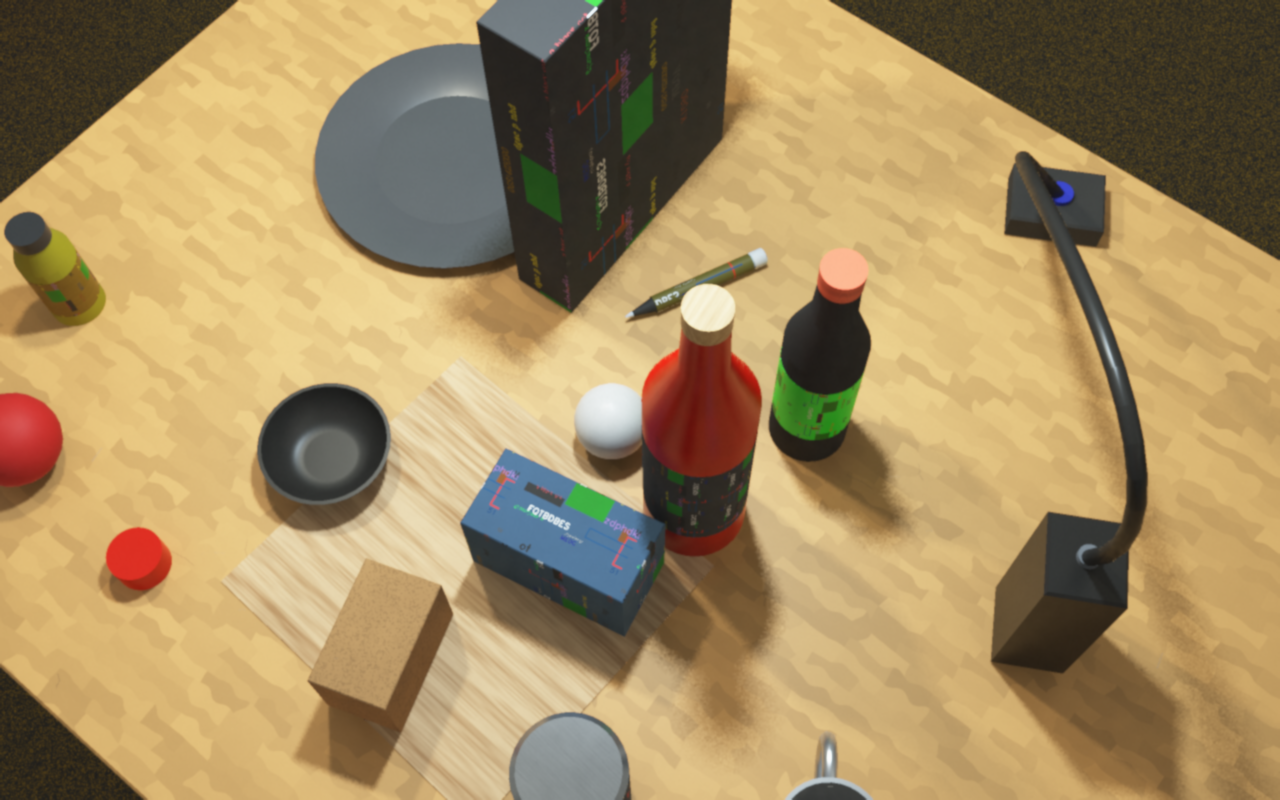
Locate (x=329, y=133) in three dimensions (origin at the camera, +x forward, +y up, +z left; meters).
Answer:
(1.185, 0.226, 0.263)

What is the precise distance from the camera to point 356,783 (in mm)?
960

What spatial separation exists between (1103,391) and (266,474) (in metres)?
0.641

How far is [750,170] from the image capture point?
1.181m

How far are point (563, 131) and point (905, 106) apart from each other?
409mm

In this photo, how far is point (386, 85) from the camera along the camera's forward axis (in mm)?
1209

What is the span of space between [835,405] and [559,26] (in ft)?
1.054

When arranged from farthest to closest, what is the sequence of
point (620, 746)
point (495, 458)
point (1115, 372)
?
point (495, 458)
point (620, 746)
point (1115, 372)

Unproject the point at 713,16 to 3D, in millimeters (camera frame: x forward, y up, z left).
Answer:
(1028, 282, -54)

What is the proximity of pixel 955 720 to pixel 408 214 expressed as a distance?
23.16 inches

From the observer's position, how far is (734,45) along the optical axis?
124.0 cm

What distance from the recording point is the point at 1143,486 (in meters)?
0.722

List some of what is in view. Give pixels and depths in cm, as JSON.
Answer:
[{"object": "bowl", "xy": [324, 443], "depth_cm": 106.8}, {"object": "cylinder", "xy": [138, 558], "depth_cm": 100.9}]

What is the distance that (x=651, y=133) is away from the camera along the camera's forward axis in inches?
41.44

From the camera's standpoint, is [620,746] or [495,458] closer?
[620,746]

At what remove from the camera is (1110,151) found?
201.6 cm

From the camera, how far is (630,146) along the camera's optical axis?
40.63 inches

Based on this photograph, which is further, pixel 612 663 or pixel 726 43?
pixel 726 43
